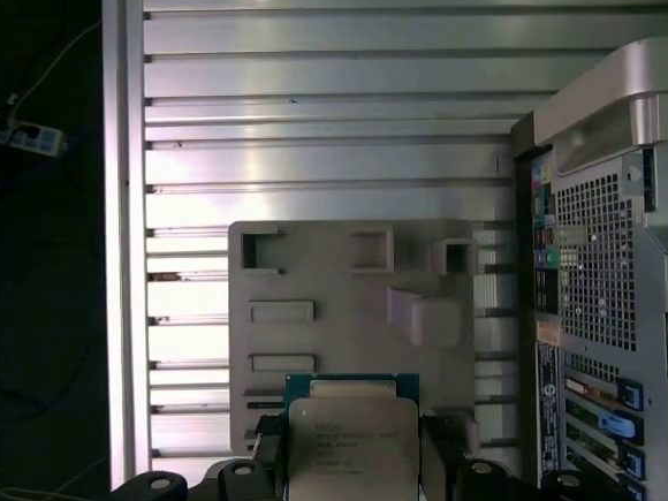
Depth to the surface at (78, 498), please. Use a full sentence. The camera depth at the surface at (78, 498) is 1.198 m.
the surface at (62, 350) or the surface at (181, 100) nearer to camera
Use a full sentence. Weighing the surface at (62, 350) against the surface at (181, 100) for camera distance, the nearer is the surface at (181, 100).
How much extra distance from the camera does the surface at (287, 134) have compared with the surface at (582, 133)? Use a full sentence. Relative to the camera, the surface at (287, 134) is deeper than the surface at (582, 133) by 0.095 m.
the depth at the surface at (169, 325)? Use a full sentence. The camera depth at the surface at (169, 325) is 0.409 m.
